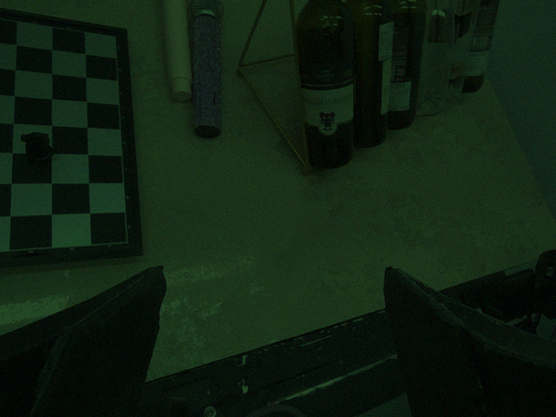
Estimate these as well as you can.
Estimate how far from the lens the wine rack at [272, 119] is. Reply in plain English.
The z-distance from the camera to the wine rack at [272, 119] is 22.7 inches.

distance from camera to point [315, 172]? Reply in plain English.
By my estimate, point [315, 172] is 22.6 inches from the camera.

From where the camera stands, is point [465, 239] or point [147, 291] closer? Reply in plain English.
Between point [465, 239] and point [147, 291], the one that comes first in depth is point [147, 291].

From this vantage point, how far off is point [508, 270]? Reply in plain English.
Point [508, 270] sits 26.0 inches from the camera.

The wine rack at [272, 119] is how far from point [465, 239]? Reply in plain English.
The actual distance between point [465, 239] and the wine rack at [272, 119] is close to 15.7 inches.

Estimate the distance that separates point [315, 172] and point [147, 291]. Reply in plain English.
Taking depth into account, point [315, 172] and point [147, 291] are 18.3 inches apart.

